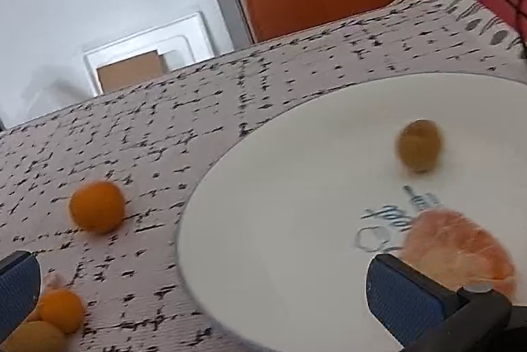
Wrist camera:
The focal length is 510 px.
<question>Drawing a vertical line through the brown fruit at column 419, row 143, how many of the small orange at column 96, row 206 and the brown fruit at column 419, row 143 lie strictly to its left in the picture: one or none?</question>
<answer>One.</answer>
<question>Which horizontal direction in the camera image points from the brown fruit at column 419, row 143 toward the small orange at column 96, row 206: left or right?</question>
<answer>Left.</answer>
